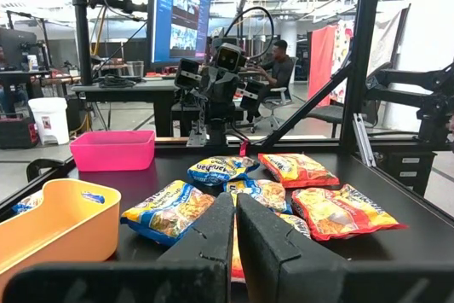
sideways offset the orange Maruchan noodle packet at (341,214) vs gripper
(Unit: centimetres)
17.5 cm right

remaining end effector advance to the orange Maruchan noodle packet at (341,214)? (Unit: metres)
about 0.239 m

